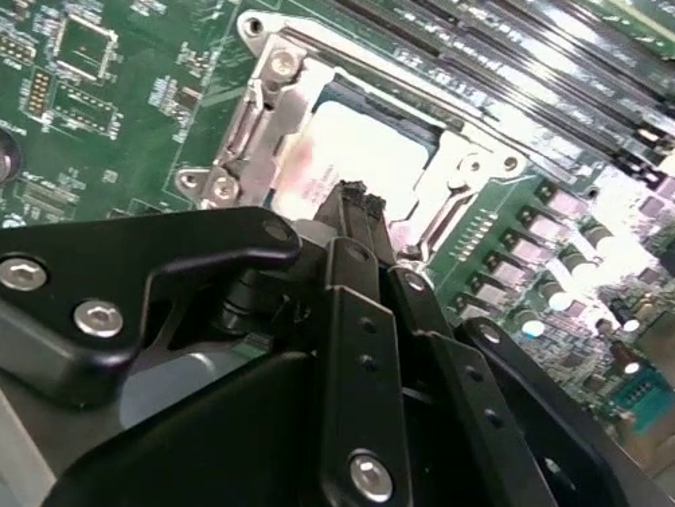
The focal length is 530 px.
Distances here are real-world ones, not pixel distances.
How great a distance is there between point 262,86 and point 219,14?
0.03 metres

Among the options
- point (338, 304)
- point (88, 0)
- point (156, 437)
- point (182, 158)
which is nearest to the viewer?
point (156, 437)

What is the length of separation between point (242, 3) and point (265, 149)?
4.4 cm

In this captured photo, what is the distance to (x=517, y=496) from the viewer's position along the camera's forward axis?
7.3cm

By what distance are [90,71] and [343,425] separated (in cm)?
14.8

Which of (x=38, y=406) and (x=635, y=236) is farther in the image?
(x=635, y=236)

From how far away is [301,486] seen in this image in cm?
6.6

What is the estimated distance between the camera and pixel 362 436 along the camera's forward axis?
0.231ft

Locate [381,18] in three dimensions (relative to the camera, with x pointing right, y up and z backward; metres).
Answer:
(0.013, 0.069, -0.156)

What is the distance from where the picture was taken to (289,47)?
0.16 m

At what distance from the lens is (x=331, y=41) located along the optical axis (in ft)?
0.52

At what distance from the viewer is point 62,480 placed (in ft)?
0.18

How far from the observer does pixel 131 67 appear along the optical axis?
16.4 cm

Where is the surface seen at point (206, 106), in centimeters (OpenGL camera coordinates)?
(-4.3, 4.8, -17.1)

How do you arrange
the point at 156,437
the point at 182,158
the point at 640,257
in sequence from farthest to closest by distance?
the point at 640,257
the point at 182,158
the point at 156,437

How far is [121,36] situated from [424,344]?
0.13 m

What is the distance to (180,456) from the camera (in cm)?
6.3

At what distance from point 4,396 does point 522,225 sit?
167 mm

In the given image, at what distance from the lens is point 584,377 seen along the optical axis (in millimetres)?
229

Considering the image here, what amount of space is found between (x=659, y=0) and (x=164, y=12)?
145 millimetres

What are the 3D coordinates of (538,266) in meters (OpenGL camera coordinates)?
(0.074, -0.005, -0.201)

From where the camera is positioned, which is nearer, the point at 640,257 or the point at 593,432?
the point at 593,432

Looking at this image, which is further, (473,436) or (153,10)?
(153,10)
